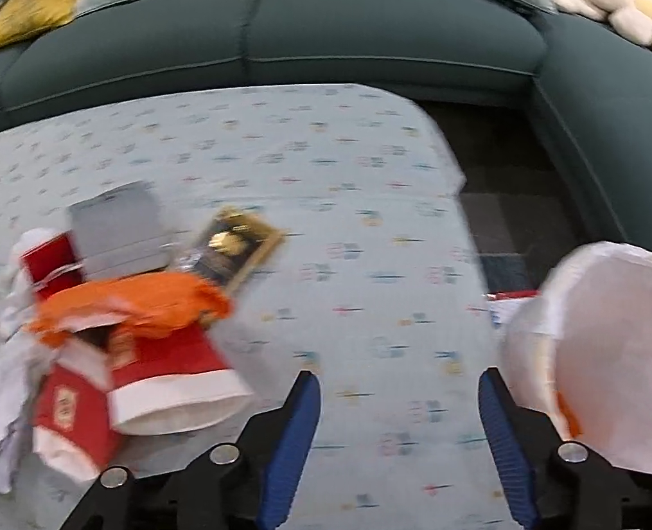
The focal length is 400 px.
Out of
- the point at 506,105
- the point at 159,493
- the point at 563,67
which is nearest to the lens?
the point at 159,493

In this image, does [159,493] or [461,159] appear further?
[461,159]

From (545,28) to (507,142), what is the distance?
15.38 inches

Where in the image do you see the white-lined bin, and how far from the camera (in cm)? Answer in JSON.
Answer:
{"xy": [634, 365], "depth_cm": 33.9}

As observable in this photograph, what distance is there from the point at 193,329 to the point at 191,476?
0.571 ft

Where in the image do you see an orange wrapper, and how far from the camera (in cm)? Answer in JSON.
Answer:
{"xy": [139, 304], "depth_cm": 18.9}

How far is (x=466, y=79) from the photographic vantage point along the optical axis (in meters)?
0.811

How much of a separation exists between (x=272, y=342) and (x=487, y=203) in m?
0.832

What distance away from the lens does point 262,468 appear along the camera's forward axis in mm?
77

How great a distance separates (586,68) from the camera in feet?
2.155

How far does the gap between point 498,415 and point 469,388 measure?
0.169m

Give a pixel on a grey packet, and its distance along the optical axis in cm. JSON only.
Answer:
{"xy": [120, 230], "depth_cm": 27.6}

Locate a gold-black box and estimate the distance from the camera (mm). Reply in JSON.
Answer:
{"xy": [232, 246], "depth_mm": 296}

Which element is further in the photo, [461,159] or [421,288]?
[461,159]

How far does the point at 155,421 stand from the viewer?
7.86 inches

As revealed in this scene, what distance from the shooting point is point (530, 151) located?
1.064 metres

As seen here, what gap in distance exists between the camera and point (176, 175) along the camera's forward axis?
0.359 m

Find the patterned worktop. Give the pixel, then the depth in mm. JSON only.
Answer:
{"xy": [332, 217], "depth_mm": 328}

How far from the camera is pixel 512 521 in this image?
0.191 meters

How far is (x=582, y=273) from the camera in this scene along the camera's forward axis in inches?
10.78

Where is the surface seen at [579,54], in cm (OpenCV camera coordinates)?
(56.6, -50.6, 68.8)

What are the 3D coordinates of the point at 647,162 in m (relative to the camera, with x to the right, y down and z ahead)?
(0.531, -0.182, 0.489)
